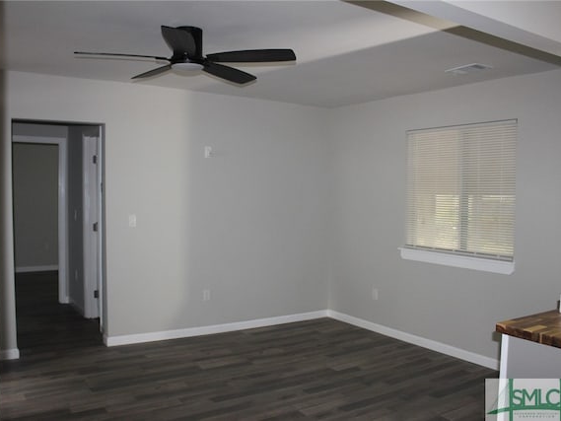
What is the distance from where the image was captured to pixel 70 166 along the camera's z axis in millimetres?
7000

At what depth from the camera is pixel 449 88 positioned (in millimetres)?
4869

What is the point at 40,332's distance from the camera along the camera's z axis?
5489 millimetres

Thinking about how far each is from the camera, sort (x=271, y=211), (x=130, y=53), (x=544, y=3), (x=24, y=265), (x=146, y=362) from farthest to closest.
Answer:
(x=24, y=265) > (x=271, y=211) > (x=146, y=362) > (x=130, y=53) > (x=544, y=3)

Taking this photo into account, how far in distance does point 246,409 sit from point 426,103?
3.31 m

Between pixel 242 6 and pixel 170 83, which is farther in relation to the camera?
pixel 170 83

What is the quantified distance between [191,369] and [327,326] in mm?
1945

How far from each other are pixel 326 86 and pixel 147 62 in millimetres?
1688

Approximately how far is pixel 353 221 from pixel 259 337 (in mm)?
1689

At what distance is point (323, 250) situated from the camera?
6.28 meters

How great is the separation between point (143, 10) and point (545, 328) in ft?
8.78

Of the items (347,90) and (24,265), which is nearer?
(347,90)

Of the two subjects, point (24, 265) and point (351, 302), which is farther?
point (24, 265)

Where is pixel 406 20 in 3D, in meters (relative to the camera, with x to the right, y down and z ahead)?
(0.73, -1.09, 2.99)

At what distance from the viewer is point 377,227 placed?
18.5 feet

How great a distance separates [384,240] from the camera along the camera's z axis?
5.58 m

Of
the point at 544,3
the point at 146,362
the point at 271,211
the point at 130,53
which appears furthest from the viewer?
the point at 271,211

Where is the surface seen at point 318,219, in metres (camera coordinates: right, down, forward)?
(0.46, 0.11, 6.22)

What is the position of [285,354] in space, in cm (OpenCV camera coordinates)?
(5, 135, 485)

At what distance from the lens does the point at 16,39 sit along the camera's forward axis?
11.4 feet

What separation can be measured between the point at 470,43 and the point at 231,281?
3.40 m

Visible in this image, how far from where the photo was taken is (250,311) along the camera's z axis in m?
5.79

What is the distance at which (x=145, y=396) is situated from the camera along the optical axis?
3.79 m
